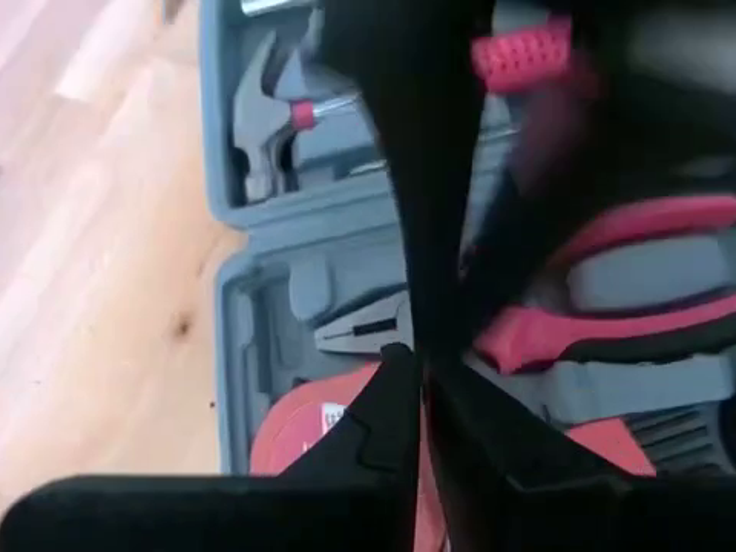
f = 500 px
Operator: How far back from the lens is point x=371, y=190? A rough figure will do.
Robot: Roughly 17 centimeters
Operator: Work out how far point x=120, y=49 is from the camera's viewpoint. A rough figure will do.
Robot: Roughly 26 centimeters
Operator: Along the viewing direction, how far away is point x=583, y=454? A rough figure will do.
Robot: Roughly 6 centimeters
Operator: Out of point x=154, y=483 and point x=333, y=282, which is closer in?
Robot: Point x=154, y=483
Operator: What's the distance from my viewpoint to point x=486, y=430? A rough figure will do.
Robot: Roughly 7 centimeters
